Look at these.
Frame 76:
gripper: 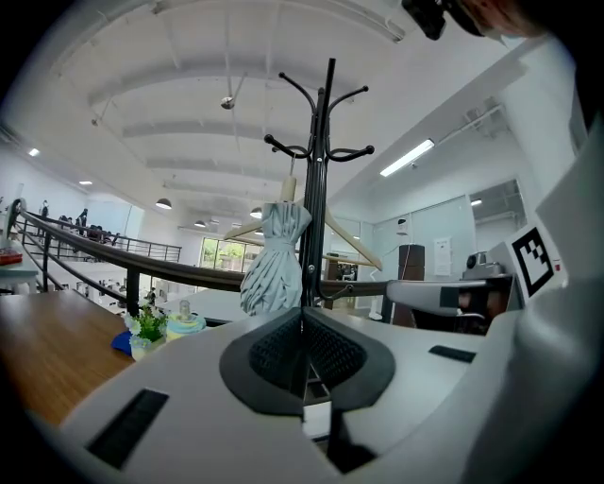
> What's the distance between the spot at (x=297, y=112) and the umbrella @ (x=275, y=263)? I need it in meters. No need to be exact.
about 3.1m
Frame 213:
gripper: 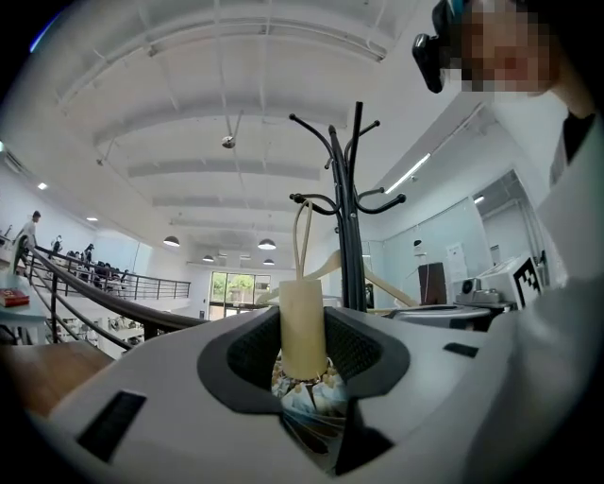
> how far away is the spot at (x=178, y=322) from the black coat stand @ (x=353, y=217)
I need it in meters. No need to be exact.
about 0.7m
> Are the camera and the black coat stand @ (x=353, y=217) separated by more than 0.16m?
yes
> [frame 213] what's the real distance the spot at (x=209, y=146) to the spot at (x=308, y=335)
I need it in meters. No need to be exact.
about 3.4m
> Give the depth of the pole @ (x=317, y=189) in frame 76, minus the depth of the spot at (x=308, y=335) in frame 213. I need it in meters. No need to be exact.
0.2m
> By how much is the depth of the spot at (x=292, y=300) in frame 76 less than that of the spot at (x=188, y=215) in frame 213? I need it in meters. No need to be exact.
3.9m
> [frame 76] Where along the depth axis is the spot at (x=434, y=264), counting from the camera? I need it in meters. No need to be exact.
about 2.1m
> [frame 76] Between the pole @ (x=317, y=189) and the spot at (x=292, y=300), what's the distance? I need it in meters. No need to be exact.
about 0.2m
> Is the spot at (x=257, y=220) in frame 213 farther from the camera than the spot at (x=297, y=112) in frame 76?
yes
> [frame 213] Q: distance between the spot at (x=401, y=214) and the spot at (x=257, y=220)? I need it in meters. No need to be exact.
about 4.4m
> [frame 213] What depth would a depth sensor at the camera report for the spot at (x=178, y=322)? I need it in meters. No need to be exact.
about 0.4m
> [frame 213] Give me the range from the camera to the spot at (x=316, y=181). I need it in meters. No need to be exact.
about 3.5m
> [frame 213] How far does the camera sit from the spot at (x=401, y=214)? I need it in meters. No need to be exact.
about 3.1m
